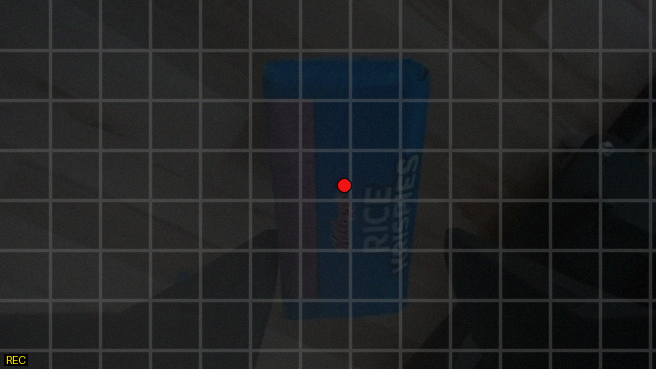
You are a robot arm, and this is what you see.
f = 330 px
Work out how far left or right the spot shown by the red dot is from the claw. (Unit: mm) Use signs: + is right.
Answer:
-8
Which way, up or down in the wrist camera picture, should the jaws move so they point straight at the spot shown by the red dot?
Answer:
up
